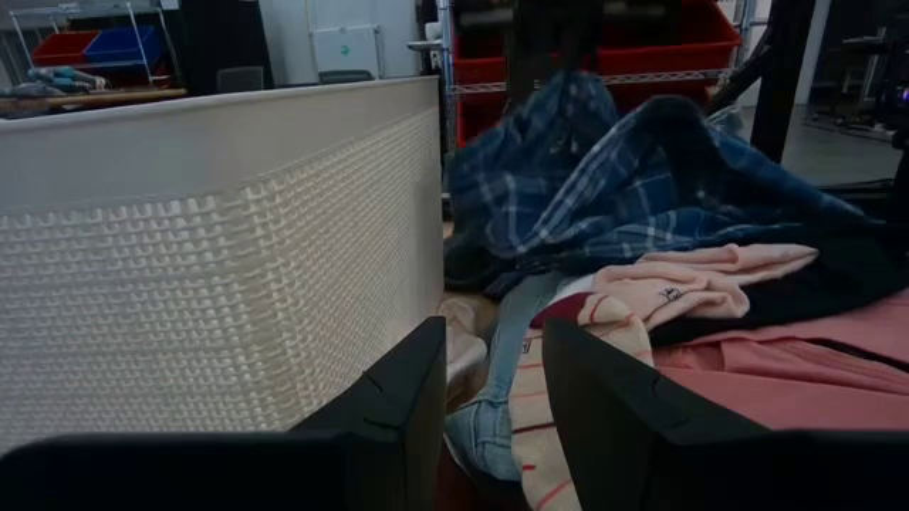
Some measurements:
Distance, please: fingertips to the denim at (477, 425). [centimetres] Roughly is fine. About 15 centimetres.
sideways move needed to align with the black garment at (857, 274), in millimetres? 182 millimetres to the right.
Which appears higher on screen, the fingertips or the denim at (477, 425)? The fingertips.
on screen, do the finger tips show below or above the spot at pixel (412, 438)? Above.
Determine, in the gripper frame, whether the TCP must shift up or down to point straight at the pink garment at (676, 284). Down.
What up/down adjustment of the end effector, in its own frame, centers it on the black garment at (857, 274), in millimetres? 26 millimetres down.
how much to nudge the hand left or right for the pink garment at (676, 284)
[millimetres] 96 millimetres to the right.
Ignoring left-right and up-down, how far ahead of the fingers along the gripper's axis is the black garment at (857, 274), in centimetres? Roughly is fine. About 11 centimetres.
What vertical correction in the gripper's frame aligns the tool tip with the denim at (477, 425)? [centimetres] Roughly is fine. 11 centimetres down.
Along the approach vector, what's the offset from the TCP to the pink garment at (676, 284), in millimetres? About 110 millimetres.
